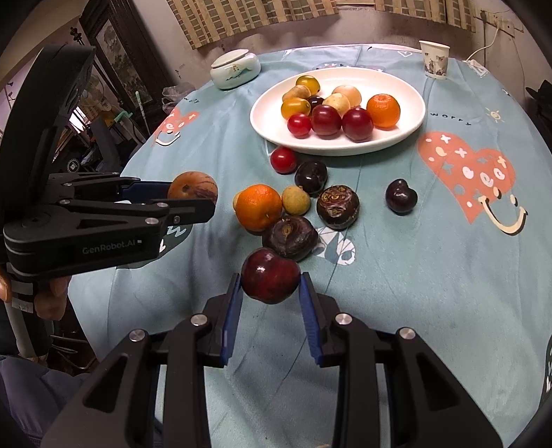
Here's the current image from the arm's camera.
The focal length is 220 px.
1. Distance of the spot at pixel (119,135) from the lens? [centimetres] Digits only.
226.7
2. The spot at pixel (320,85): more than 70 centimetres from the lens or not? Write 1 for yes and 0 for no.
0
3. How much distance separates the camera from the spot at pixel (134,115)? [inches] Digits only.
55.0
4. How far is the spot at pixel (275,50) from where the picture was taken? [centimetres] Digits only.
92.2
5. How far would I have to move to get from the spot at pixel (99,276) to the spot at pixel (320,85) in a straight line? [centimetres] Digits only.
50.6
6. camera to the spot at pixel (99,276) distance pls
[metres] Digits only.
0.257
